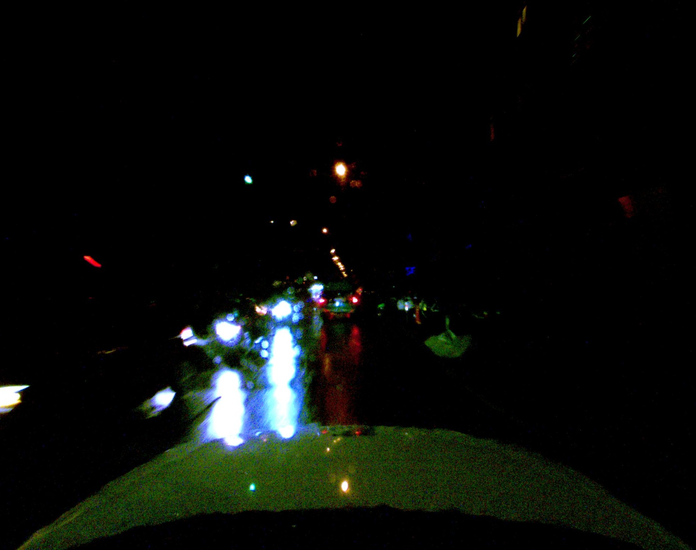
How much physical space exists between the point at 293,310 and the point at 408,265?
1374 inches

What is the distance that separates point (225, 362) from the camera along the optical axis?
695 cm

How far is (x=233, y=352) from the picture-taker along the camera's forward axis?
774 cm

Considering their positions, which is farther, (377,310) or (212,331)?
(377,310)

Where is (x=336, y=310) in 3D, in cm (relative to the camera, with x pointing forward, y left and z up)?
(1656, 53, -161)

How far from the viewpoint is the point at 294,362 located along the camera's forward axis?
276 inches

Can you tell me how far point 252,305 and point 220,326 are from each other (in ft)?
4.65

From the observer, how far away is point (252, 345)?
8.59 metres

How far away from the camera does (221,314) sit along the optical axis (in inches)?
308

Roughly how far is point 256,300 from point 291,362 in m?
2.75

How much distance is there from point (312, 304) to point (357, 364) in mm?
9899

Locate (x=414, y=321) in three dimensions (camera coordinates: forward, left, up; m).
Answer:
(13.08, -2.39, -1.65)

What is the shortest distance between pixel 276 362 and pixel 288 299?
7.86 m

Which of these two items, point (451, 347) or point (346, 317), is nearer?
point (451, 347)

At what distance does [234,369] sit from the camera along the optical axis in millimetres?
6339

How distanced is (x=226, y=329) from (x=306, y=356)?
186 cm

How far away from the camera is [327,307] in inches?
651

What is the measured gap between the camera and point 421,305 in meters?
14.6

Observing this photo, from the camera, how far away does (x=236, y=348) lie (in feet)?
26.6

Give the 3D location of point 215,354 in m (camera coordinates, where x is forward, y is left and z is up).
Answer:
(7.43, 2.76, -1.64)
